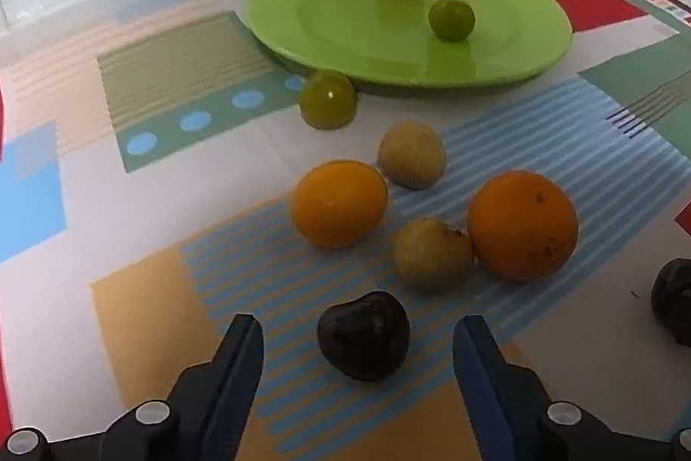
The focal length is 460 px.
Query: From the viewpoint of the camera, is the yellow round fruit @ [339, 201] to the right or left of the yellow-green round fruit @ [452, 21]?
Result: left
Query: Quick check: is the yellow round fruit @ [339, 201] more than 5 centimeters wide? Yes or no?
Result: no
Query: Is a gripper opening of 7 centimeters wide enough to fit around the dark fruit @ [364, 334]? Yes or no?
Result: yes
